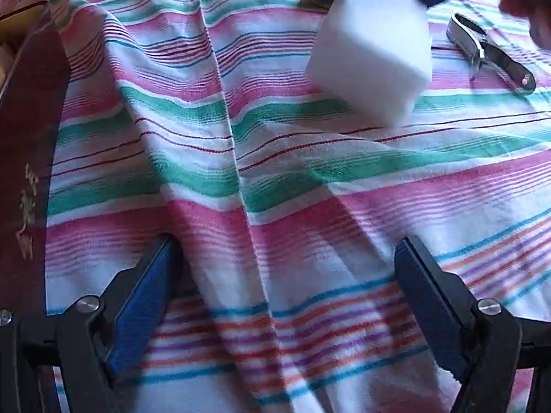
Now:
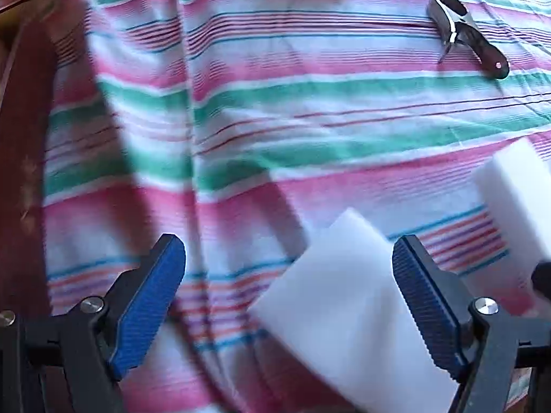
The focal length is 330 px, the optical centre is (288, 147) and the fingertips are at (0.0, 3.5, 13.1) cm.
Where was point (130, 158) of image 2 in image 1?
[161, 167]
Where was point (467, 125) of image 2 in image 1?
[511, 137]
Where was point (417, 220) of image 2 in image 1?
[487, 229]
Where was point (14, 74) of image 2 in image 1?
[20, 74]
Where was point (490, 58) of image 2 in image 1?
[515, 76]
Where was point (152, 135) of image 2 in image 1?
[185, 146]
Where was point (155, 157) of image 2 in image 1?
[191, 169]
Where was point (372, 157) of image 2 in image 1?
[431, 167]
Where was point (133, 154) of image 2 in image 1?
[165, 163]
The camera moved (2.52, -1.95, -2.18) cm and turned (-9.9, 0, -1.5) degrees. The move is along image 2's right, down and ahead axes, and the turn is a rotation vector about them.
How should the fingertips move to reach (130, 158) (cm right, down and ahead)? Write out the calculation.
In image 1: (161, 167)
Lens distortion: noticeable, but triangulation still works here
Without the rotation = (161, 167) rotated by (9.9, 0, 1.5) degrees = (161, 106)
Parallax in y = 106 - 158 = -52 px
Pixels from centre = 106 - 147 = -41 px
Depth = (focal length * move down - pixels from centre * move ahead) / parallax = (330 * (-1.95) - (-41) * (-2.18)) / (-52) = (-643.5 - 89.38) / (-52) = -732.88 / (-52) = 14.1 cm
Right of the camera ~ -7.4 cm
Down from the camera ~ 0.5 cm
Offset = (right, down, depth) - fingertips = (-7.4, 0.5, 14.1) - (0.0, 3.5, 13.1) = (-7.4, -3.0, 1.0) cm
Is that point where the fingertips would close? no
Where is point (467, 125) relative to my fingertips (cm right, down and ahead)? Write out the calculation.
In image 1: (511, 137)
Lens distortion: too large to triangulate
Depth by eye ~ 20.2 cm
Right of the camera ~ 12.2 cm
Down from the camera ~ -1.5 cm
Offset = (right, down, depth) - fingertips = (12.2, -1.5, 20.2) - (0.0, 3.5, 13.1) = (12.2, -5.0, 7.1) cm
Is that point where the fingertips would close? no
